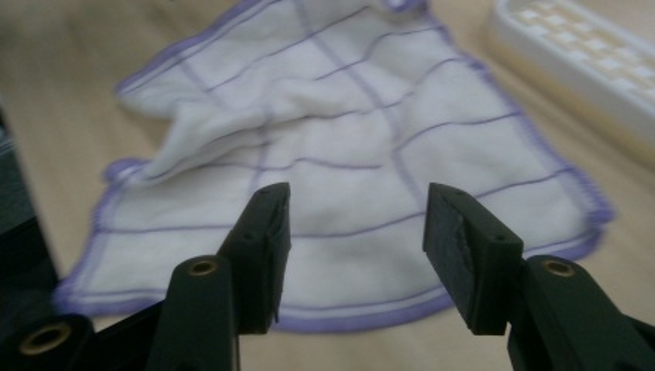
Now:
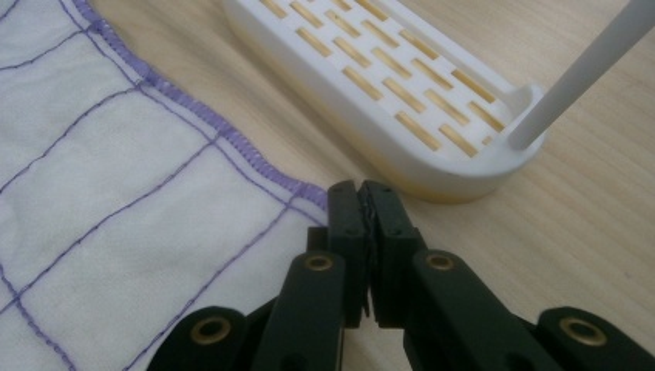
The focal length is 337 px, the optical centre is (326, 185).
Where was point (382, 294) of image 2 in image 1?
on the gripper
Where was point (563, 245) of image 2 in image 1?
out of view
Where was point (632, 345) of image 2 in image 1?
on the gripper
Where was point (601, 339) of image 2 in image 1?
on the gripper
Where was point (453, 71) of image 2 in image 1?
out of view
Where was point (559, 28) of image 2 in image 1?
out of view
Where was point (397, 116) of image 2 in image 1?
out of view
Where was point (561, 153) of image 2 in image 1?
out of view
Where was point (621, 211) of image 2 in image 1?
out of view
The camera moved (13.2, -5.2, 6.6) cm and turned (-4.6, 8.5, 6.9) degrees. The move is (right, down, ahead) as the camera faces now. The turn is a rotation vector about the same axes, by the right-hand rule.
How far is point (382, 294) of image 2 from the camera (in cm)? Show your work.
Same point in image 1: it moves with the camera, so can't triangulate
Depth by eye ≈ 7.7 cm
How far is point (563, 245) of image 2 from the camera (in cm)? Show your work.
Same point in image 1: out of view, so can't triangulate
Depth by eye ≈ 12.9 cm
